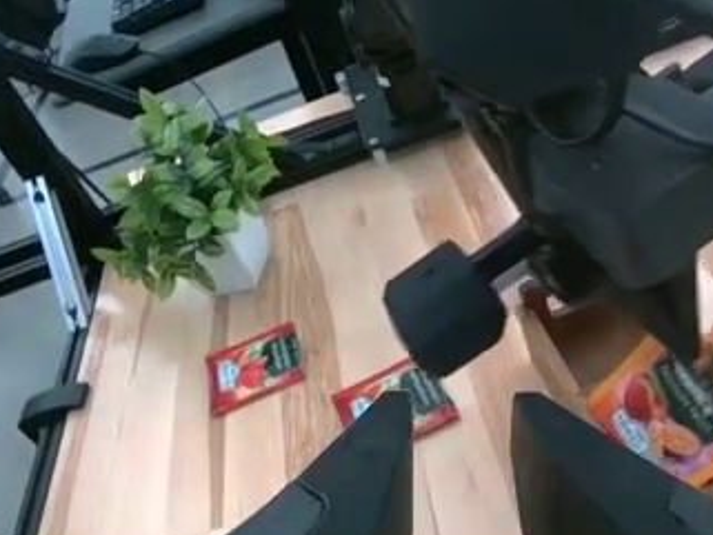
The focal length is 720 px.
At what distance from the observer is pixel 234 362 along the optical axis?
566 mm

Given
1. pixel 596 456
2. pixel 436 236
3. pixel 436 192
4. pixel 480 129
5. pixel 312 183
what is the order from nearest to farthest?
pixel 596 456 → pixel 480 129 → pixel 436 236 → pixel 436 192 → pixel 312 183

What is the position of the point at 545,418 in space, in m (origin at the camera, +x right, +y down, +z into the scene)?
(0.025, 0.020, 0.094)

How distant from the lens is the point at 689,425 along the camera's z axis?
330 mm

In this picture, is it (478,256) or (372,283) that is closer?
(478,256)

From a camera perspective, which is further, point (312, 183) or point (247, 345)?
point (312, 183)

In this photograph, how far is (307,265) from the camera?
2.087ft

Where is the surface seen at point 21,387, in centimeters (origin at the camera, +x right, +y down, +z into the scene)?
(-99.2, 35.7, 218.0)

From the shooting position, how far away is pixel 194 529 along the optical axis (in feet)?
1.511

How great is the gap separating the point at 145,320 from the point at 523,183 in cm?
48.5

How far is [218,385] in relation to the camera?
1.821 feet

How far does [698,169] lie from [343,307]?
40.1cm

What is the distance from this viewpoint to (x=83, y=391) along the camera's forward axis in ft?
1.977

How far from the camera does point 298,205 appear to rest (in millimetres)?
719

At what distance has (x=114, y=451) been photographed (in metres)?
0.543

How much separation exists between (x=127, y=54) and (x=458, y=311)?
90.6 cm

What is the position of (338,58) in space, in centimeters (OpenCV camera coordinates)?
(-2.5, -31.0, 108.9)

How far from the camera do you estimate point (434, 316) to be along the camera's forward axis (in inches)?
10.20

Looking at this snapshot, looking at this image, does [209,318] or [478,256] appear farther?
[209,318]

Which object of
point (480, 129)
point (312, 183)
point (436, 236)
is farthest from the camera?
point (312, 183)

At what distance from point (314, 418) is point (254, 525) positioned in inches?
17.28

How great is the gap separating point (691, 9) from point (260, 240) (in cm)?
51.3

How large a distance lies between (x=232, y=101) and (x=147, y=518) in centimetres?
189.2
